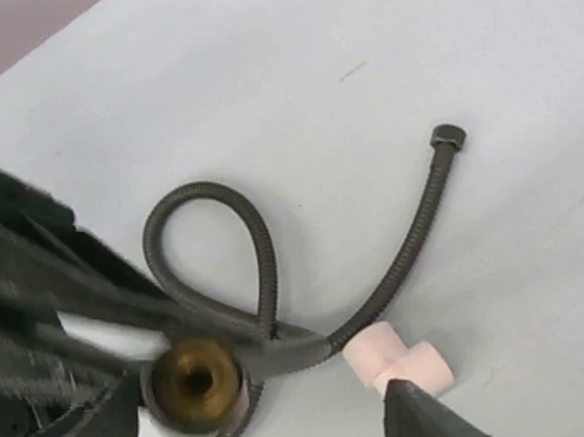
Prompt: is the hose at 448,140 left of the jaws
Response: no

Prompt: How far should I advance the hand so its fingertips are level with the hose at 448,140, in centimetres?
Response: ~31.6 cm

